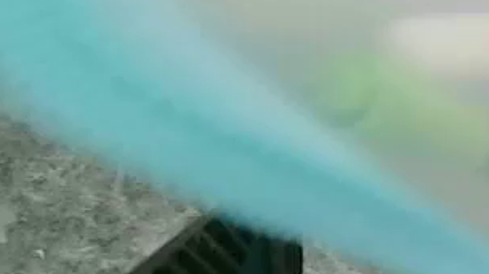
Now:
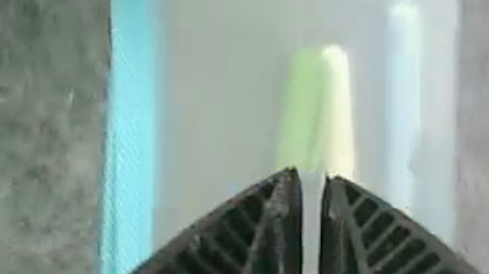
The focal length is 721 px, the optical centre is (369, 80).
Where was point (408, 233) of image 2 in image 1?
on the gripper
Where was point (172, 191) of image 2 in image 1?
hidden
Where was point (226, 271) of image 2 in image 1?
on the gripper
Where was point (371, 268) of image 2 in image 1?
on the gripper
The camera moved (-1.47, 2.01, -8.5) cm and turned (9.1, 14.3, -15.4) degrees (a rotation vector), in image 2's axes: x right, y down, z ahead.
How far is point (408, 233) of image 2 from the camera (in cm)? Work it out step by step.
In image 1: it moves with the camera, so can't triangulate
Depth by eye ~ 11.9 cm
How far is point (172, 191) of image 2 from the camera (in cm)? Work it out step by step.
In image 1: hidden, so can't triangulate
Depth by eye ~ 24.4 cm
